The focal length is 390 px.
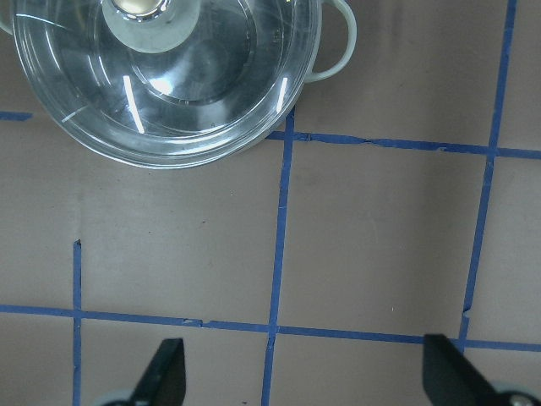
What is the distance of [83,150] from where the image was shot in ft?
1.515

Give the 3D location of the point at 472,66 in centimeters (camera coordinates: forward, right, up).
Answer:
(44.0, 22.5, 15.3)

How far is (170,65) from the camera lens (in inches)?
16.05

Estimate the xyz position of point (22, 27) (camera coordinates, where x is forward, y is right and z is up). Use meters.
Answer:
(0.313, -0.200, 0.141)

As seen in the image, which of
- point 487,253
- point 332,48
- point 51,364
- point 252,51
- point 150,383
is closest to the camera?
point 150,383

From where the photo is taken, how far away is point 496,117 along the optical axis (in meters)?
0.448

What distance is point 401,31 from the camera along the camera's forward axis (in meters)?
0.436

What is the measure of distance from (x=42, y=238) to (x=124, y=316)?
0.454 ft

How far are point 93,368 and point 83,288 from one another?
107 mm

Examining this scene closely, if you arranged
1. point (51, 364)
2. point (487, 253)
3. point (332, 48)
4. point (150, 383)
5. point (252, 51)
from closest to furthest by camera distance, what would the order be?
point (150, 383) → point (252, 51) → point (332, 48) → point (487, 253) → point (51, 364)

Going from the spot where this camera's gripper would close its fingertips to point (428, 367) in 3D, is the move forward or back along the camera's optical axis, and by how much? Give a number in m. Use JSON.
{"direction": "back", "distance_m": 0.020}

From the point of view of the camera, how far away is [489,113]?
447 mm

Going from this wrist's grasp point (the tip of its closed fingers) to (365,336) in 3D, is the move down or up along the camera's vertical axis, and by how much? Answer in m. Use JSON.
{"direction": "down", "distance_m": 0.108}

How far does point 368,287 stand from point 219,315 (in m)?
0.186

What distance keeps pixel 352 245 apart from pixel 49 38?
14.52 inches

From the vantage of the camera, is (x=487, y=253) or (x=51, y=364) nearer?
(x=487, y=253)

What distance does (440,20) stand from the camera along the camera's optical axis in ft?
1.423

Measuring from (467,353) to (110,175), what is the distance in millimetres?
490

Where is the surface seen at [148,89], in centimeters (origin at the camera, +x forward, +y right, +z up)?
(40.6, -12.8, 11.7)

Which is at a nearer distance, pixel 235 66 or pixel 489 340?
pixel 235 66

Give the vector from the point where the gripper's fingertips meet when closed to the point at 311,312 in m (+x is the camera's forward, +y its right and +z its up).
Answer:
(0.325, 0.037, -0.077)

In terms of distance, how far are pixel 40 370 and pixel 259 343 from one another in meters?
0.285

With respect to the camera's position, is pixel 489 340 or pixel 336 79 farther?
pixel 489 340

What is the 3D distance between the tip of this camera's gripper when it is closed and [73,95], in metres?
0.288

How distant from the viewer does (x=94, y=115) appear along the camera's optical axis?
333mm

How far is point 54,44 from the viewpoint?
0.329 m

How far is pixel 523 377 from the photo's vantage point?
1.618 ft
